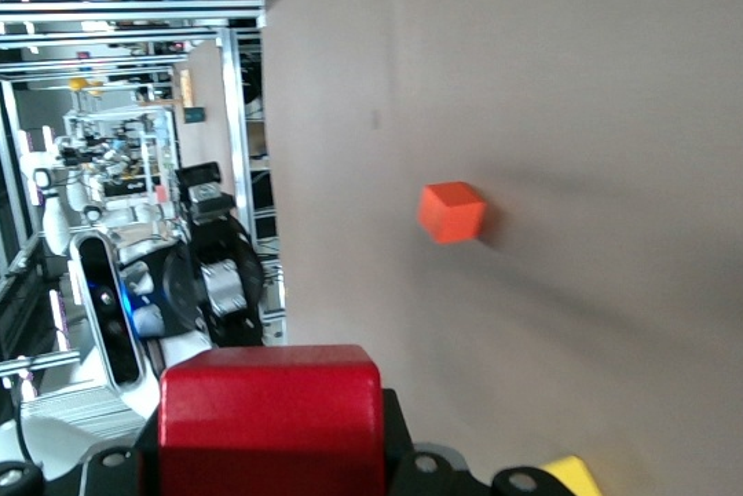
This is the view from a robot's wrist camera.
Would the orange cube seen at (451, 212) need a longer hook than the red block seen at (271, 438) to pull it in to the camera? yes
Does a tool sliding straight from the red block seen at (271, 438) to the orange cube seen at (451, 212) move toward the image's right edge? yes
Suppose a radar at the camera lens pinged once. Would the echo off the orange cube seen at (451, 212) arrive after the echo off the red block seen at (271, 438)? yes
